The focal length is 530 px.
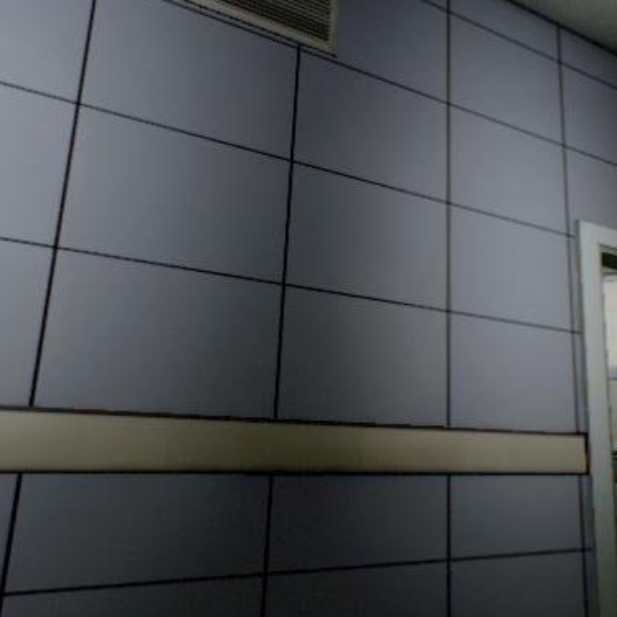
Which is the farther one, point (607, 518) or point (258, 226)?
point (607, 518)

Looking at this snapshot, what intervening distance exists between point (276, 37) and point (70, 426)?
1629 mm

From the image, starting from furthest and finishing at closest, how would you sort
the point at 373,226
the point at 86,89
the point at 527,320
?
1. the point at 527,320
2. the point at 373,226
3. the point at 86,89

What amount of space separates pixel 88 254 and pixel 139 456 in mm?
640

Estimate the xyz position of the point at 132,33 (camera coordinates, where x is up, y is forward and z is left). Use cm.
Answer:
(97, 170, 62)

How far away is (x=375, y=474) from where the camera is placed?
2.06 metres

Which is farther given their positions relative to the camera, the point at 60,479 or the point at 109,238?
the point at 109,238

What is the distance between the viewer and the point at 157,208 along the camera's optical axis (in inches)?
67.6

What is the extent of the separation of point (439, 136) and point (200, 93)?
1169mm

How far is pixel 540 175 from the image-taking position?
282cm

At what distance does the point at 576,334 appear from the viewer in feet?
9.34

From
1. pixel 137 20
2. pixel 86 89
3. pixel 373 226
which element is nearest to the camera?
pixel 86 89

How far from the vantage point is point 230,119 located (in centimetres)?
189

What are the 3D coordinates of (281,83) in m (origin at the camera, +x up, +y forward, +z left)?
(0.90, 2.02, 0.11)

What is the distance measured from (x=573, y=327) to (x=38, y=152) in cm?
256

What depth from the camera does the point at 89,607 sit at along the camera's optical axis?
1541mm

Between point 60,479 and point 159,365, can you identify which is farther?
point 159,365

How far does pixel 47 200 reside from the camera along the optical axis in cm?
152

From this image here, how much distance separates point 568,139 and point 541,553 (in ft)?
6.67

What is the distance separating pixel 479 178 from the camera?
2.58 m

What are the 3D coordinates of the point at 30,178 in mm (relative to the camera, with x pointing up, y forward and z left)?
(401, 1497, 862)

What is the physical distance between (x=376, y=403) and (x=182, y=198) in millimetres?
1085

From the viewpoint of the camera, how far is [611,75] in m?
3.26
